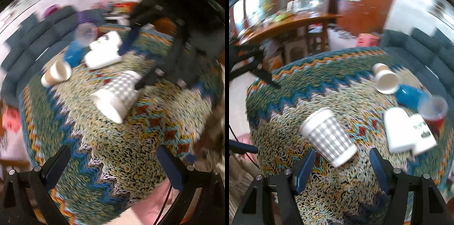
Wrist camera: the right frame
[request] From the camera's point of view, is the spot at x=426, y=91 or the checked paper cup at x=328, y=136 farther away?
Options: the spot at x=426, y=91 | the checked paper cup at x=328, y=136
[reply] the spot at x=426, y=91
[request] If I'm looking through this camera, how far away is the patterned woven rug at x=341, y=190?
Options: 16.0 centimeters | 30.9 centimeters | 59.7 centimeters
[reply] 16.0 centimeters
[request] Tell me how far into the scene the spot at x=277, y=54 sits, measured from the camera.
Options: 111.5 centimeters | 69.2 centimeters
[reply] 111.5 centimeters
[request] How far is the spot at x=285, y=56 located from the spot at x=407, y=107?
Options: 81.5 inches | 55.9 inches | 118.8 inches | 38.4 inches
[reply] 55.9 inches
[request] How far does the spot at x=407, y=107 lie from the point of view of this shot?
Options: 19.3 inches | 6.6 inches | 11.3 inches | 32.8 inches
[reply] 11.3 inches
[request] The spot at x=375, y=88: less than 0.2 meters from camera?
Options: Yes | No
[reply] No
